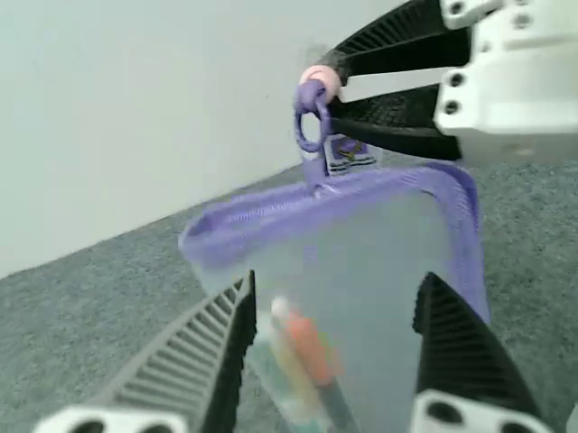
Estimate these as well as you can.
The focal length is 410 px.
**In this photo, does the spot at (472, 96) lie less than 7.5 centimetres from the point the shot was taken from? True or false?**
false

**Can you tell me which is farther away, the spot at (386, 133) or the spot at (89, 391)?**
the spot at (89, 391)

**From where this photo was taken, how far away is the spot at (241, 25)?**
55.3 centimetres

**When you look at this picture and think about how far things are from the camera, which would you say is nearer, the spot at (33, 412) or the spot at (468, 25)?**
the spot at (468, 25)

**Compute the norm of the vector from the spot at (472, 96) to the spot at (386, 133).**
3.3 centimetres

